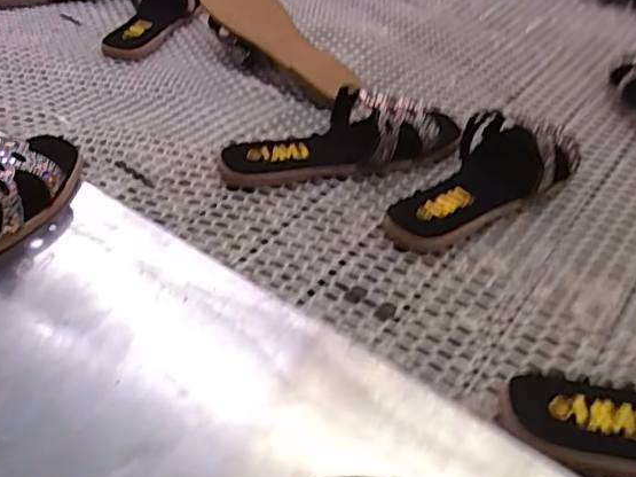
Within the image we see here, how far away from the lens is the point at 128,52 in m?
0.801

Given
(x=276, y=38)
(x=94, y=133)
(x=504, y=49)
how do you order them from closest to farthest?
(x=94, y=133) → (x=276, y=38) → (x=504, y=49)

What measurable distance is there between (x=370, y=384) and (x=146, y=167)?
326mm

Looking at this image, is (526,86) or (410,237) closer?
(410,237)

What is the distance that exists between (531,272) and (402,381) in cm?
18.4

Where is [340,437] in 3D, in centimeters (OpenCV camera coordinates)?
(1.2, 12.6, 43.1)

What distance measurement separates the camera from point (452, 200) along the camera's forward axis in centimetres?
60.3

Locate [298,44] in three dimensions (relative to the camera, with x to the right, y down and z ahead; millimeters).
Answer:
(-27, -237, 794)

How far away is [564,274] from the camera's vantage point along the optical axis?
57.4cm

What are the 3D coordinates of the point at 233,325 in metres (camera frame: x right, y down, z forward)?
(-0.063, 0.062, 0.476)

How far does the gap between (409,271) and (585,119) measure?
1.146 ft

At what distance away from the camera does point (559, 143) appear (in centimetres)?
65.1

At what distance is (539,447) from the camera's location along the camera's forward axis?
0.421 m

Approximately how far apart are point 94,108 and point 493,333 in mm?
479

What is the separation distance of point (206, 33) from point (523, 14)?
1.503 ft

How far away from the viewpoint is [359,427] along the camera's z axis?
434mm

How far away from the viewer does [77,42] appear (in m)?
0.829

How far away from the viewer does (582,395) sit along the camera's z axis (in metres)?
0.449

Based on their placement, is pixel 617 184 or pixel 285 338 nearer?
pixel 285 338

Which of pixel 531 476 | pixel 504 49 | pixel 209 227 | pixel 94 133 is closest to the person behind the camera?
pixel 531 476

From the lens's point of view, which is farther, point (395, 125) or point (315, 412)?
point (395, 125)

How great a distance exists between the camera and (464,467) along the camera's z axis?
0.409 metres

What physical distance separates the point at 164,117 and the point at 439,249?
332 mm
